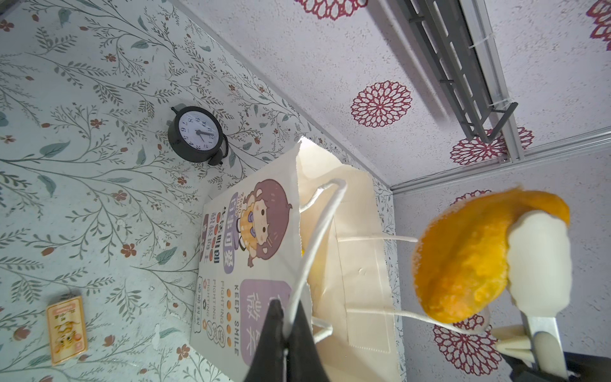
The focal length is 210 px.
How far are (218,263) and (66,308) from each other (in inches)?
6.77

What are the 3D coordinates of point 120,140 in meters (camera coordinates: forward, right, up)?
(0.331, -0.258, 0.071)

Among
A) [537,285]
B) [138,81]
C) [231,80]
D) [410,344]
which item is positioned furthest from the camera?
[410,344]

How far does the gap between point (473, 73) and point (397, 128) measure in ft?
0.82

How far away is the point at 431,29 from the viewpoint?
34.7 cm

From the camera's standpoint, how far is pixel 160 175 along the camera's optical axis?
356mm

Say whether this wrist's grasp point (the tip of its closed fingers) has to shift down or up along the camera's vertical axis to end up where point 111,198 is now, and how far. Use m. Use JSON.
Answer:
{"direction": "up", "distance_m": 0.039}

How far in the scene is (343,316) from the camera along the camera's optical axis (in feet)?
0.81

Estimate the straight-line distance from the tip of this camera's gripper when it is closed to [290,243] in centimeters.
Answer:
7.8

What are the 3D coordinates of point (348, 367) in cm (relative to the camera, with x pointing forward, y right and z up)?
(22.5, 6.4, -17.6)

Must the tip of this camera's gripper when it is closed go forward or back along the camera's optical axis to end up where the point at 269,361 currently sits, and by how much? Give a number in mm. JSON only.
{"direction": "back", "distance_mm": 33}

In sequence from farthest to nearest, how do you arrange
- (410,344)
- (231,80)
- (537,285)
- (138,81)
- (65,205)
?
(410,344)
(231,80)
(138,81)
(65,205)
(537,285)

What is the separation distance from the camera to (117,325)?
27.9 centimetres

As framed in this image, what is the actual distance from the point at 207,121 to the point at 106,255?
24.9 centimetres

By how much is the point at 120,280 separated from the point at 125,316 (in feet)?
0.15

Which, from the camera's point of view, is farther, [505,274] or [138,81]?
[138,81]

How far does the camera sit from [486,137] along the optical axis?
51.7 cm

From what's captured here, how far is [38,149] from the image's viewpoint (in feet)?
0.88

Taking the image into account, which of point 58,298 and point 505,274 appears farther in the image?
point 58,298

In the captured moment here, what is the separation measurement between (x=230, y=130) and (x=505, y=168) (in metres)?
0.93

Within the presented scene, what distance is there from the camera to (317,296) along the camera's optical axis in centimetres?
27.4

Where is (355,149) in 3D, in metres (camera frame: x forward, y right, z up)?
(0.830, 0.262, 0.146)

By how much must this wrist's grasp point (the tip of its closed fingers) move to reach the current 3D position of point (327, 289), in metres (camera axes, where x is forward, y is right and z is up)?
(0.172, 0.051, -0.066)

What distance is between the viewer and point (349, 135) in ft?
2.56

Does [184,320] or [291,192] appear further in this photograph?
[184,320]

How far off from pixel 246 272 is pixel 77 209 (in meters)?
0.25

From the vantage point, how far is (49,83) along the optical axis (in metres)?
0.29
